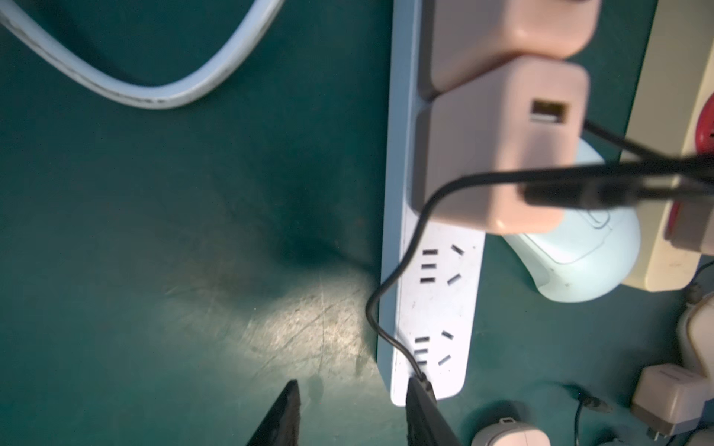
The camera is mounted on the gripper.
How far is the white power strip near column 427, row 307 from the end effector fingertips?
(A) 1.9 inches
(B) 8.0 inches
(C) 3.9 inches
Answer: (A) 1.9 inches
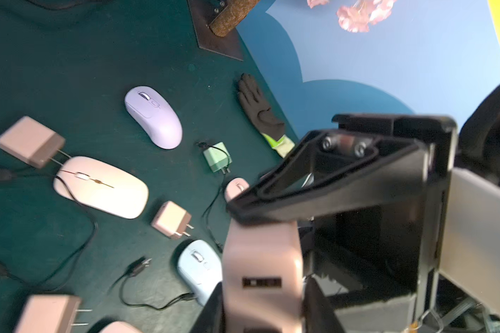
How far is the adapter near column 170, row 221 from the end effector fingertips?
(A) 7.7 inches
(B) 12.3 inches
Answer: (B) 12.3 inches
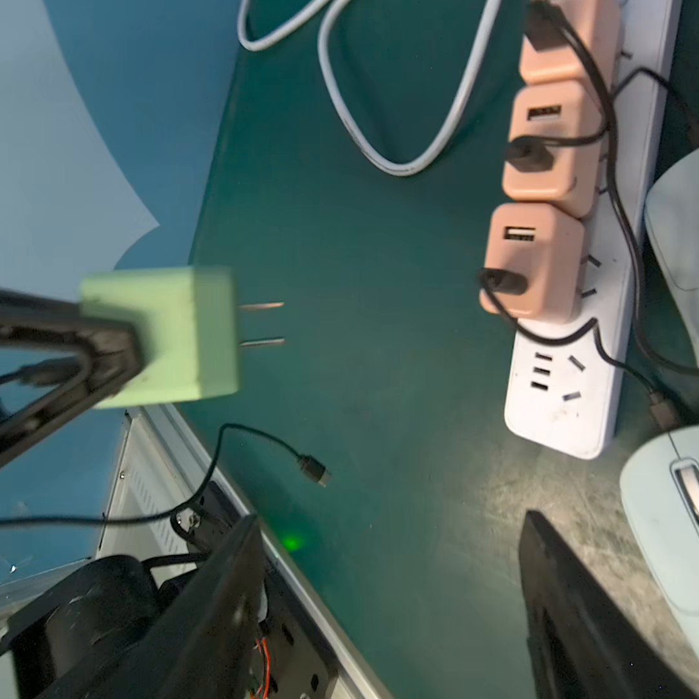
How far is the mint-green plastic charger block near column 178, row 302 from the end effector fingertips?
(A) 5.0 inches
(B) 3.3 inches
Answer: (B) 3.3 inches
